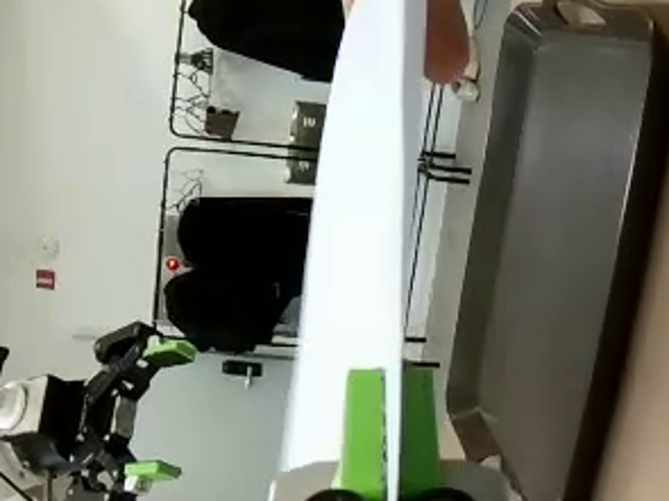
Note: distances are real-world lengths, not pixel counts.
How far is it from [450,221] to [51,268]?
7.538ft

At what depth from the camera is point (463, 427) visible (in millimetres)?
733

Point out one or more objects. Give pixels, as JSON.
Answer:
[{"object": "sheet", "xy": [370, 55]}]

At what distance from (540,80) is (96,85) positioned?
398.6cm

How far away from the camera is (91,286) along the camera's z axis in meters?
4.633

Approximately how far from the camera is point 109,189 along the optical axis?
446.1 centimetres

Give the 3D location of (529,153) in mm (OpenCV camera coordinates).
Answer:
(165, -81, 676)

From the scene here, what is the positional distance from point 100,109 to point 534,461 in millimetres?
4093

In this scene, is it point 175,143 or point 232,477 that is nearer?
point 175,143

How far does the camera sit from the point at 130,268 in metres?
4.619

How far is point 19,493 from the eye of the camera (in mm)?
643

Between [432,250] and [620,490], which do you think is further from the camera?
[432,250]

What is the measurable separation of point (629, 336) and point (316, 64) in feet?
11.959

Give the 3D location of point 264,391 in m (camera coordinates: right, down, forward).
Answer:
(-0.427, 0.852, 4.896)

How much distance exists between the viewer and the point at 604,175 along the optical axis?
20.57 inches

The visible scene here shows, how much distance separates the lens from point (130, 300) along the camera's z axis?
15.341ft

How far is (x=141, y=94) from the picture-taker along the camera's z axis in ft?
14.158

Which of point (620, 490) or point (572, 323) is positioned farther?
point (572, 323)
